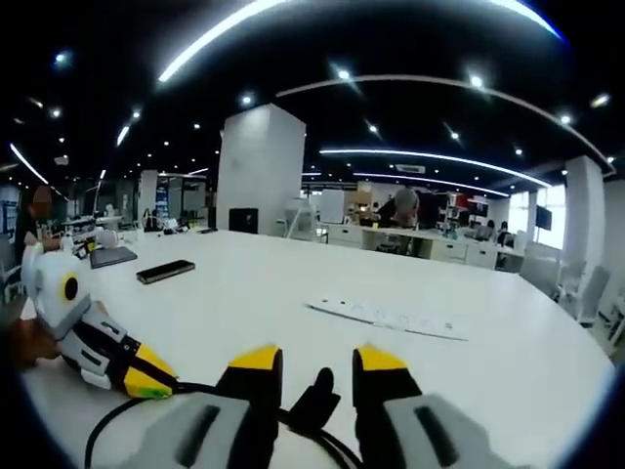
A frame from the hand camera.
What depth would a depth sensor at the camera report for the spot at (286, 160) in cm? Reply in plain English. The spot at (286, 160) sits about 301 centimeters away.
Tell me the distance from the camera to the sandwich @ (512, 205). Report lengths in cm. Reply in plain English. I don't see the sandwich anywhere in the frame.
